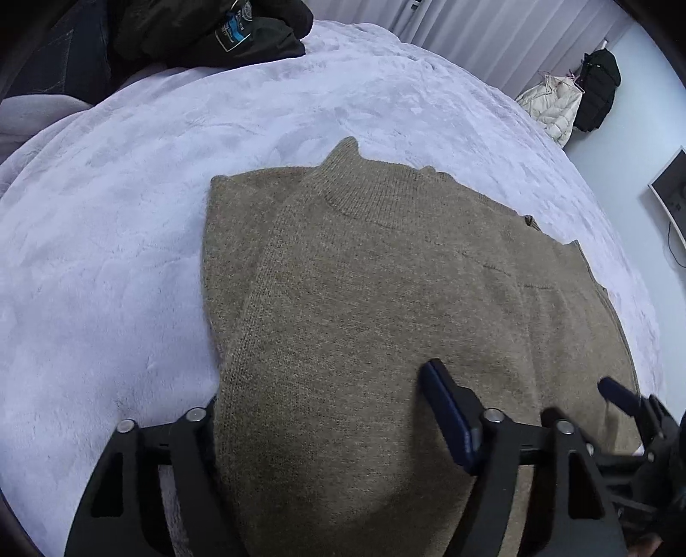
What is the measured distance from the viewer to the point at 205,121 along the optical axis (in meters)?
0.162

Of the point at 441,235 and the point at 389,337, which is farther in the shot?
the point at 441,235

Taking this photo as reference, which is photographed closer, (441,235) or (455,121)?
(441,235)

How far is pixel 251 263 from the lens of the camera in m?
0.110

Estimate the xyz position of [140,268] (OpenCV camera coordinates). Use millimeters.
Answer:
(-97, -11, 97)

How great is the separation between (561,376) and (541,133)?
1.009 meters

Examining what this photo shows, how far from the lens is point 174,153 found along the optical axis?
13.6 cm

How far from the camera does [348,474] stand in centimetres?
8.2

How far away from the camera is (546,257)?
0.660ft

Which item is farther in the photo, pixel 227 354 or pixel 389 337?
pixel 389 337

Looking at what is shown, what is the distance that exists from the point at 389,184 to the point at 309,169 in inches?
2.06

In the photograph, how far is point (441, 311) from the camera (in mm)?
124

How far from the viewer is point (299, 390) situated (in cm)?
9.0

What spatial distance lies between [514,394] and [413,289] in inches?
3.25

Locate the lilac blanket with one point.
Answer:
(106, 265)

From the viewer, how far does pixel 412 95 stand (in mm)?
283

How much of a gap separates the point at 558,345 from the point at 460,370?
0.360ft

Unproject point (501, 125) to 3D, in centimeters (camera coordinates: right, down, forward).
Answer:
(34.4, -36.8, 42.2)

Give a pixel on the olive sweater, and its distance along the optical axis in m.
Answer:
(386, 274), 0.125 m
